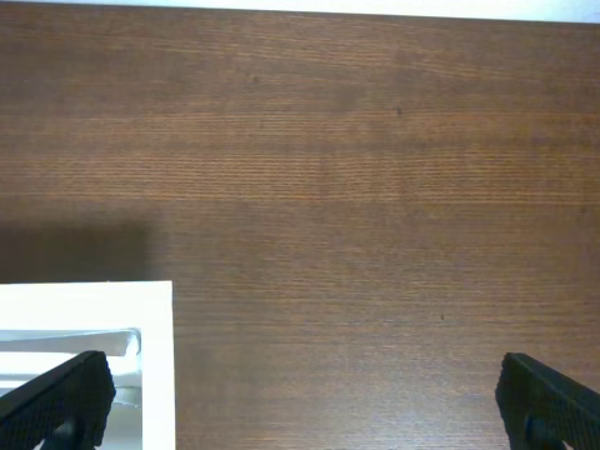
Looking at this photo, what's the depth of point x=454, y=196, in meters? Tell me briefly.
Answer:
The distance from the camera to point x=454, y=196 is 0.306 m.
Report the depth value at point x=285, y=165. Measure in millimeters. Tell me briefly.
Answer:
The depth of point x=285, y=165 is 303 mm.
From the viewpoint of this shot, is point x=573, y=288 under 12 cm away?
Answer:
no
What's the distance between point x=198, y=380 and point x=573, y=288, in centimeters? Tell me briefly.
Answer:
In the real scene, point x=198, y=380 and point x=573, y=288 are separated by 28.5 cm, point to point.
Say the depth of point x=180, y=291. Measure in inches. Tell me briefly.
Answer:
The range from the camera to point x=180, y=291 is 11.5 in.
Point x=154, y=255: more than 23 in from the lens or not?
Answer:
no
